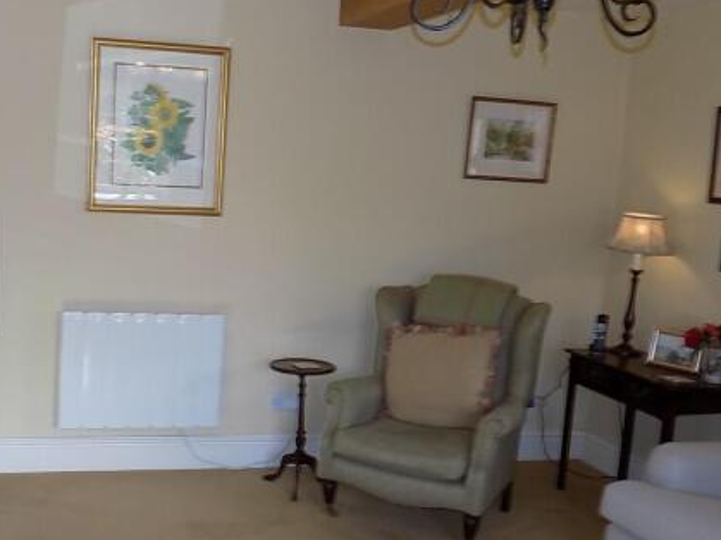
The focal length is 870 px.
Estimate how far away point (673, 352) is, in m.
4.07
